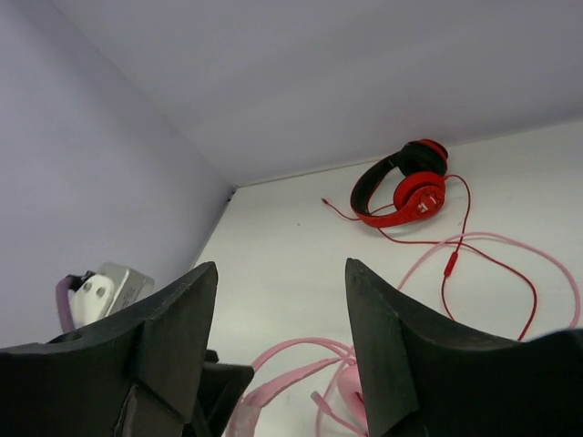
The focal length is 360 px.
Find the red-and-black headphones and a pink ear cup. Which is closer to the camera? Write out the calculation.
Red-and-black headphones: pixel (420, 196), depth ≈ 56.3 cm
Pink ear cup: pixel (351, 389), depth ≈ 48.0 cm
Depths: 48.0 < 56.3
Closer: pink ear cup
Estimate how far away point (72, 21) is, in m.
0.815
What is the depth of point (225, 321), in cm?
72.6
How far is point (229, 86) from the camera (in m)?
0.802
